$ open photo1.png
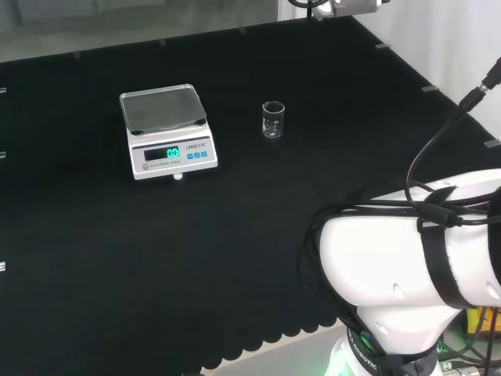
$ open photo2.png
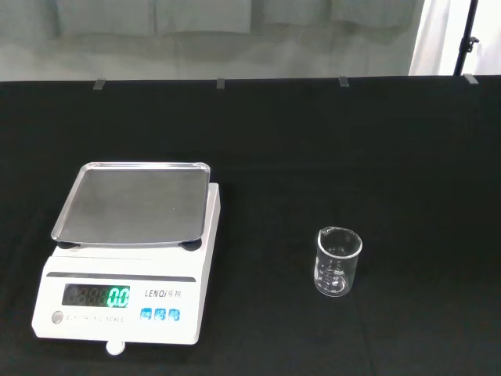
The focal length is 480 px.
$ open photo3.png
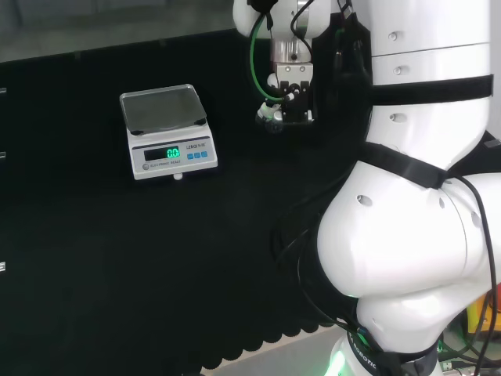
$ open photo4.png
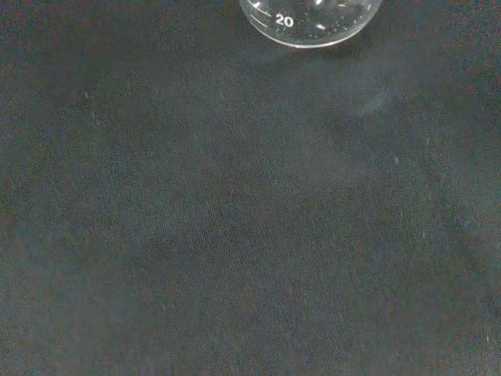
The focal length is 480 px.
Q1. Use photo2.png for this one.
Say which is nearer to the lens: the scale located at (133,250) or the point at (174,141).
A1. The scale located at (133,250)

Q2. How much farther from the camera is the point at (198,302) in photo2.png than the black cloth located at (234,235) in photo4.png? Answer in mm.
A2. 398 mm

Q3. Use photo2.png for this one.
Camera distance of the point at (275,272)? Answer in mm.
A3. About 637 mm

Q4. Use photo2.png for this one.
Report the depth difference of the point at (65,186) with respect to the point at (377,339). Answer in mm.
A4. About 215 mm

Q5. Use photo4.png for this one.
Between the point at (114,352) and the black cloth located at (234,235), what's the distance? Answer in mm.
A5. About 51 mm

